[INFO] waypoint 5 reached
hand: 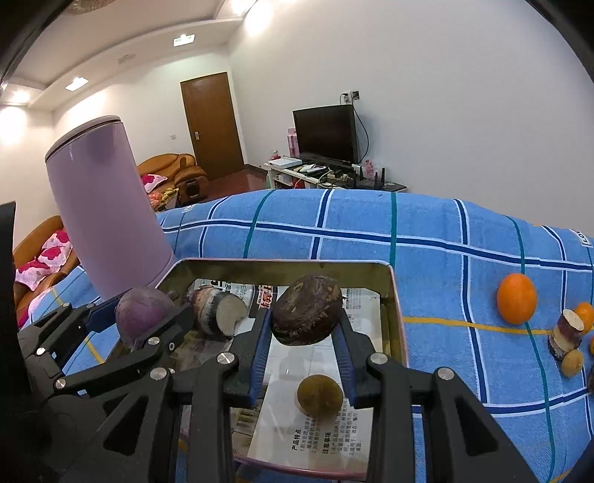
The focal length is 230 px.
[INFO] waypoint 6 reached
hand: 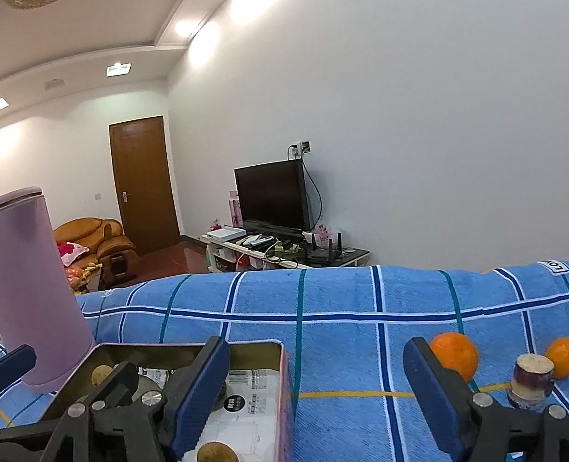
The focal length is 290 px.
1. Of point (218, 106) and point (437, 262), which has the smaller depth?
point (437, 262)
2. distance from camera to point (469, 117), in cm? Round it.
about 94 cm
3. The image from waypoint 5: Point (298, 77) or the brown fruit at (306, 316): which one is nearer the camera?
the brown fruit at (306, 316)
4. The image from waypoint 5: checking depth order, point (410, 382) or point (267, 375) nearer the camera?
point (410, 382)
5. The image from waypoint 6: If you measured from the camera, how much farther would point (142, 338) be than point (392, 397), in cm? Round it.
about 11 cm
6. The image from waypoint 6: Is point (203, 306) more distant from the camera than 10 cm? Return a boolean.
true
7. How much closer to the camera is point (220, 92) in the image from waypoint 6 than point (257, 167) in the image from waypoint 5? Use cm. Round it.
110 cm
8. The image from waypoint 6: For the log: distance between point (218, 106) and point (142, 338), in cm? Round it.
about 275 cm
